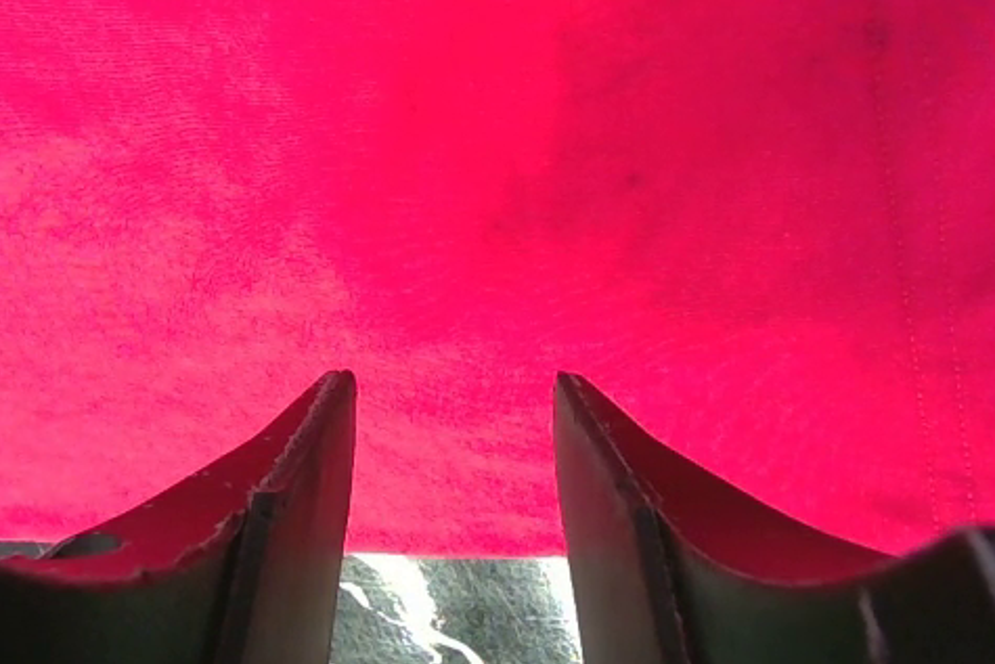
### fingers to the crimson fabric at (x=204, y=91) how far
Options: 14.2cm | 2.2cm | 4.0cm | 7.6cm
7.6cm

